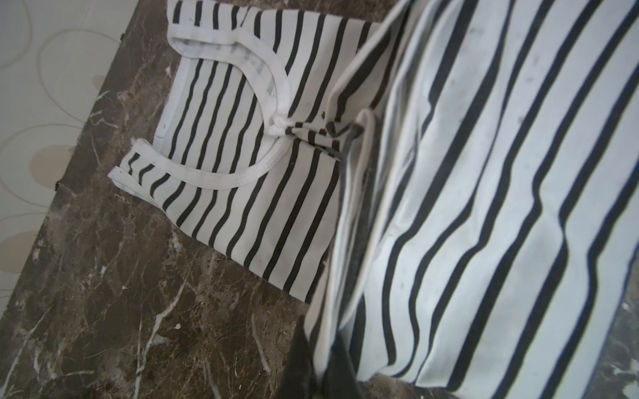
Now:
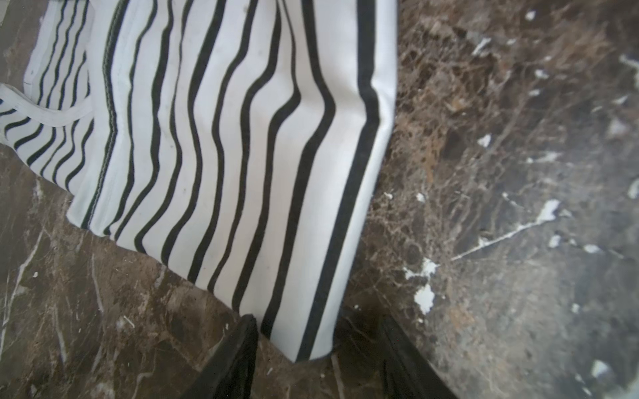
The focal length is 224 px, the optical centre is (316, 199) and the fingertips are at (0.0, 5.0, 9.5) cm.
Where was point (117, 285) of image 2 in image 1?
[286, 348]
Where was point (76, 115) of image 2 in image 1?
[234, 182]
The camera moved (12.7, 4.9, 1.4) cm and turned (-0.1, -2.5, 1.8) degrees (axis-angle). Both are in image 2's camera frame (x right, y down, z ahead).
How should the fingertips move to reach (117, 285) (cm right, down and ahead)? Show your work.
Same point in image 1: (286, 348)
Lens distortion: small
Without the rotation = (286, 348) rotated by (0.1, 2.5, -1.8) degrees = (301, 347)
Shift in x = 301 - 117 = 184 px
Pixels from centre = 301 - 316 = -15 px
Depth = (focal length · move right - pixels from centre · move ahead) / shift = (224 · 12.7 - (-15) · 1.4) / 184 = (2844.8 - (-21)) / 184 = 2865.8 / 184 = 15.6 cm
Right of the camera ≈ -14.0 cm
Down from the camera ≈ 5.6 cm
From the fingertips = (right, down, depth) - fingertips = (-14.0, 5.6, 15.6) - (0.0, 5.0, 9.5) = (-14.0, 0.6, 6.1) cm
Would the fingertips close on that exact spot? no
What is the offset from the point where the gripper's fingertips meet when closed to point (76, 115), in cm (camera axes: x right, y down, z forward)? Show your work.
Same point in image 1: (234, 182)
Lens distortion: small
Without the rotation = (234, 182) rotated by (0.1, 2.5, -1.8) degrees = (244, 184)
Shift in x = 244 - 76 = 168 px
Pixels from centre = 244 - 316 = -72 px
Depth = (focal length · move right - pixels from centre · move ahead) / shift = (224 · 12.7 - (-72) · 1.4) / 168 = (2844.8 - (-100.8)) / 168 = 2945.6 / 168 = 17.5 cm
Right of the camera ≈ -18.9 cm
Down from the camera ≈ -6.2 cm
From the fingertips = (right, down, depth) - fingertips = (-18.9, -6.2, 17.5) - (0.0, 5.0, 9.5) = (-18.9, -11.2, 8.0) cm
Would the fingertips close on that exact spot? no
